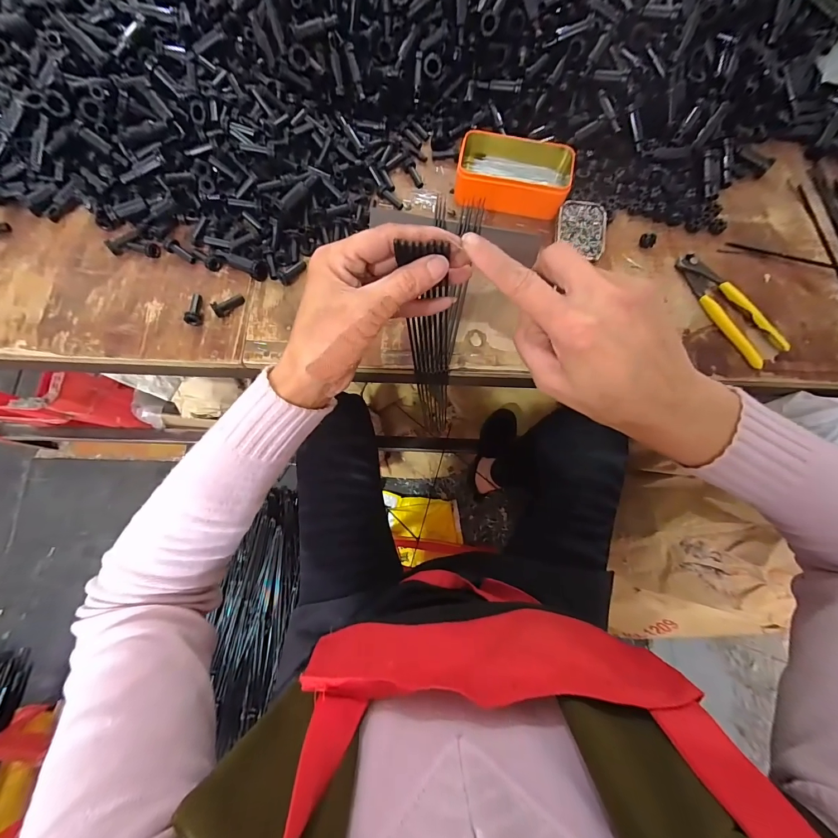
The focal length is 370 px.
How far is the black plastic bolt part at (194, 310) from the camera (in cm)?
44.4
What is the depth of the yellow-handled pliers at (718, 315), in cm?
46.2
